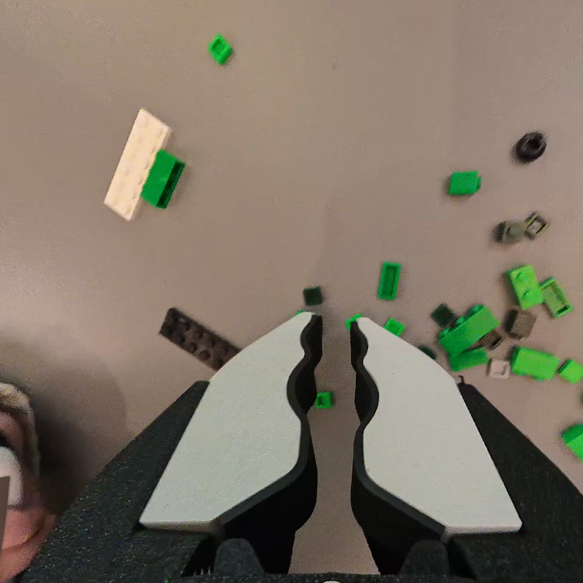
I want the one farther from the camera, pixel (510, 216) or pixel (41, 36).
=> Pixel (41, 36)
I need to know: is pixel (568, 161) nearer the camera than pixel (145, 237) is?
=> Yes
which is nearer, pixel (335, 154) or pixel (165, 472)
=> Pixel (165, 472)
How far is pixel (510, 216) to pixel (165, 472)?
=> 154 millimeters
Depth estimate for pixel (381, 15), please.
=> 161 millimeters
